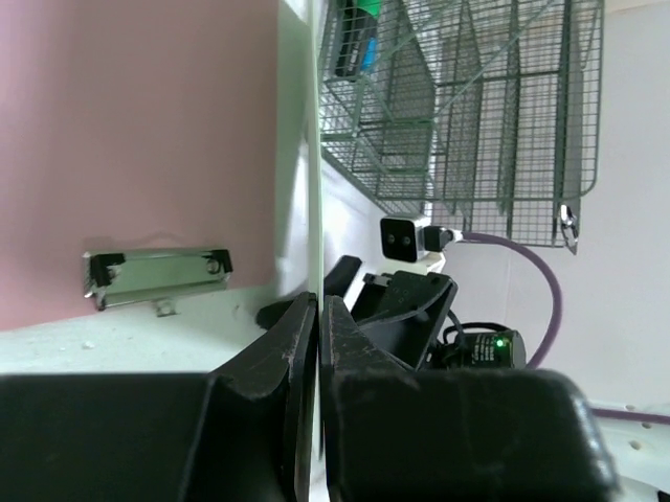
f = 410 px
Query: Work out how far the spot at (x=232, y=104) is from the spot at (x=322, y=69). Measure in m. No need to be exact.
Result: 0.14 m
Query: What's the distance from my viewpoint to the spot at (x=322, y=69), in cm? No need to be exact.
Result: 38 cm
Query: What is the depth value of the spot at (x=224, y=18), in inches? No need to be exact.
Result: 11 in
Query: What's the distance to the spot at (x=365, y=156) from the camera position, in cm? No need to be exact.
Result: 48 cm
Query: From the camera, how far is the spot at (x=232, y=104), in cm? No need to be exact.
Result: 28 cm
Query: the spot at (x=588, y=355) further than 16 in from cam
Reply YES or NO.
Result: YES
